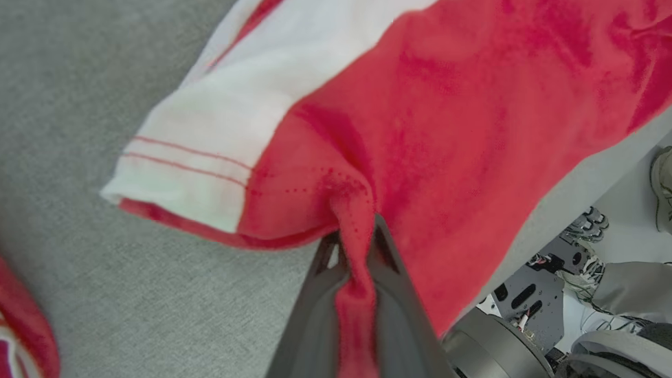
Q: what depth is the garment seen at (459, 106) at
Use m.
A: 0.171m
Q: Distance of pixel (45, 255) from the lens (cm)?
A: 15.1cm
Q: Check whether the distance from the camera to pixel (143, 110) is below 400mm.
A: yes
